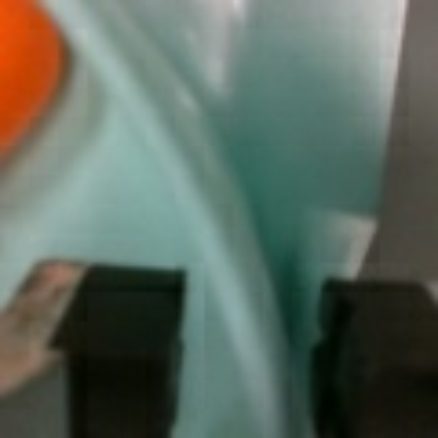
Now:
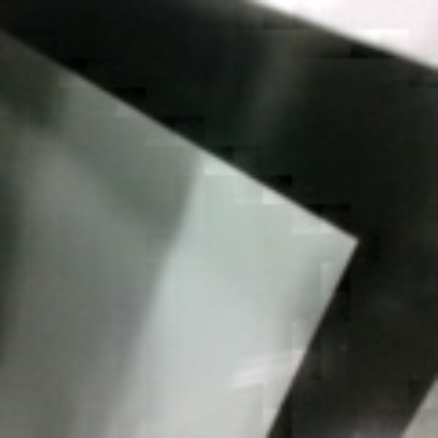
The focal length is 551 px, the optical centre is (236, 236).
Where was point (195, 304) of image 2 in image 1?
out of view
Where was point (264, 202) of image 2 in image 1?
out of view
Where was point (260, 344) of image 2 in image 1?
out of view
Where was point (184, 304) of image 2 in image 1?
out of view
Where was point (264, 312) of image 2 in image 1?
out of view
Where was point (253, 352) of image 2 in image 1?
out of view
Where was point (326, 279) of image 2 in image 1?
out of view
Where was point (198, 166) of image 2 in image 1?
out of view
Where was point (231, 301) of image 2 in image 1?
out of view
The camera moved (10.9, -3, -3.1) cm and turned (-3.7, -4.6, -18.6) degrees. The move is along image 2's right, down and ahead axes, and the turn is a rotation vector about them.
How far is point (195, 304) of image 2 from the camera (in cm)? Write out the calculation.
In image 1: out of view, so can't triangulate
Depth by eye ~ 15.4 cm
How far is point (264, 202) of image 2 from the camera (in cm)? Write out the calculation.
In image 1: out of view, so can't triangulate
Depth by eye ~ 13.8 cm
